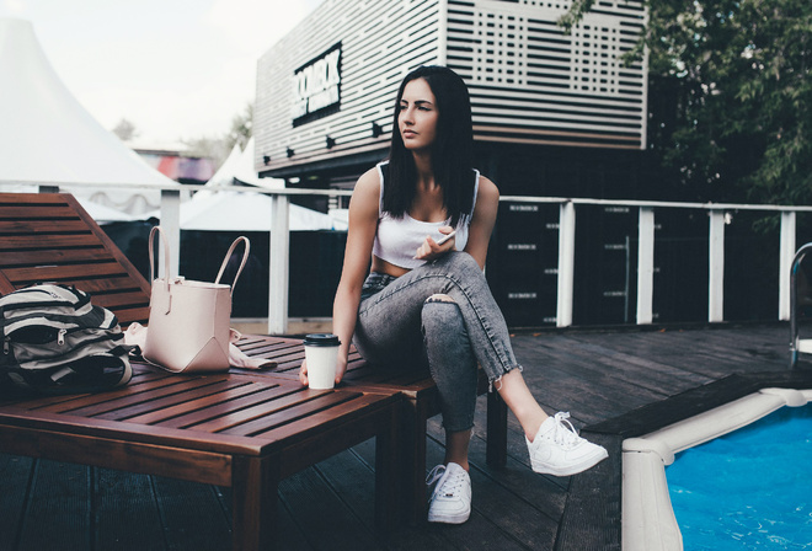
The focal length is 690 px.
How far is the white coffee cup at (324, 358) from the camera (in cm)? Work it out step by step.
Edge pixels: (321, 333), (321, 390)
Actual size ≈ 13.6 cm
Apparent size = 390 − 333 = 57 px
Distance from the camera = focal length × actual size / apparent size = 690 × 13.6 / 57 = 164.6 cm
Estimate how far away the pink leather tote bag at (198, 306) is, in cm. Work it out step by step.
Edge pixels: (241, 237), (217, 371)
Actual size ≈ 35.3 cm
Apparent size = √((241 − 217)² + (371 − 237)²) = 136 px
Distance from the camera = focal length × actual size / apparent size = 690 × 35.3 / 136 = 179.1 cm
